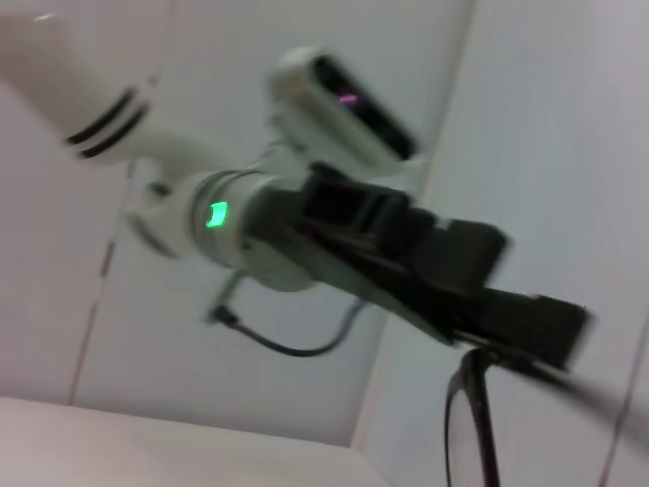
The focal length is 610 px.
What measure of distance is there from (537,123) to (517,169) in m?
0.055

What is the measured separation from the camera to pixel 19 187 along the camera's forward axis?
0.672 meters

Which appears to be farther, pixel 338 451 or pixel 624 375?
pixel 338 451

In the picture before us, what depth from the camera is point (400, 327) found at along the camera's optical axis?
2.636 feet

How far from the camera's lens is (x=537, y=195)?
0.657 meters

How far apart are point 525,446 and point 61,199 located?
551 mm

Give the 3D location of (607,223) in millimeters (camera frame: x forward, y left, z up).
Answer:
(570, -254, 20)

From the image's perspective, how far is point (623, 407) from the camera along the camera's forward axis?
1.673 ft

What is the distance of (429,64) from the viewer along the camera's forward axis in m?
0.832

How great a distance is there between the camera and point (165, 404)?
733 mm

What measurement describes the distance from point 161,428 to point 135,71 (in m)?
0.400

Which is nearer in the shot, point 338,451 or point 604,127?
point 604,127

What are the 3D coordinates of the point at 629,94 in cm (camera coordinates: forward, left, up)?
(58.6, -28.1, 14.2)

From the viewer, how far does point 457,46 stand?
843mm

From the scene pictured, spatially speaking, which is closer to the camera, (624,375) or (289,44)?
(624,375)

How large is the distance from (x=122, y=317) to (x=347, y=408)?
12.42 inches

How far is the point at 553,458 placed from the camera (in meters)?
0.559

